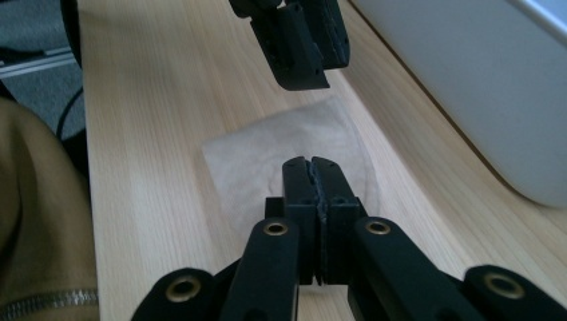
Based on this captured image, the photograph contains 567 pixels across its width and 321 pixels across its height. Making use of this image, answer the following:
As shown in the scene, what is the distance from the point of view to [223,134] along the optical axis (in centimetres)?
18.2

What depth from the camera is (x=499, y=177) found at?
17.1 cm

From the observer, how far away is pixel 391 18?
7.95 inches

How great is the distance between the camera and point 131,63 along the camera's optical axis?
210mm

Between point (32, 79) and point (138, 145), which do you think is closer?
point (138, 145)

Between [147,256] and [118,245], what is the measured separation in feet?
0.057

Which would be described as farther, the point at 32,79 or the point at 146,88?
the point at 32,79

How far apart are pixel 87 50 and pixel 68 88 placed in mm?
966

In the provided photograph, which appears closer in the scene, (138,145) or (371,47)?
(138,145)

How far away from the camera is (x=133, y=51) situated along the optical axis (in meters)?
0.216

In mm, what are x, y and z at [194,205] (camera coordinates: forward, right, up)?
(160, -48, -24)

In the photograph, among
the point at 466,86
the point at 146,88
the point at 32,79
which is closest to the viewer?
the point at 466,86

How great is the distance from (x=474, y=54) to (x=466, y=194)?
3.02 inches

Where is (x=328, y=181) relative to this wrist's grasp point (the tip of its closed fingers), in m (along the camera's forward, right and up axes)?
(-0.035, 0.003, 0.003)

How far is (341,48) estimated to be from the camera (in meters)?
0.136

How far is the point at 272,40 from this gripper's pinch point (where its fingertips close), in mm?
62

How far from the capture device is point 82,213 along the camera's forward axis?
0.540ft

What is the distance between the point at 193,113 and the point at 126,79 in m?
0.059

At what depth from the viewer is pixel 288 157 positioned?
0.175 meters

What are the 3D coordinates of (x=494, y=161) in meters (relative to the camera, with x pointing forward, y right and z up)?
(0.165, 0.122, 0.000)

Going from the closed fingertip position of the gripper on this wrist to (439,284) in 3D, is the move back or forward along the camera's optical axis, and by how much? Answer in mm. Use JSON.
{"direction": "back", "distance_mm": 63}

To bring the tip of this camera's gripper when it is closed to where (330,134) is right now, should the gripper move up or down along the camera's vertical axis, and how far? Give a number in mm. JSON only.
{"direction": "up", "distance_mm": 25}

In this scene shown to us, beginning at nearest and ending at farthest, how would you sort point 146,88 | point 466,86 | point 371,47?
point 466,86 < point 146,88 < point 371,47

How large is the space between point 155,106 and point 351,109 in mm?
130

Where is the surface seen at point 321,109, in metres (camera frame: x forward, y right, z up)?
(0.192, 0.026, 0.035)

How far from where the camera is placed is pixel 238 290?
0.049 meters

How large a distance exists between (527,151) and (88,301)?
0.755 ft
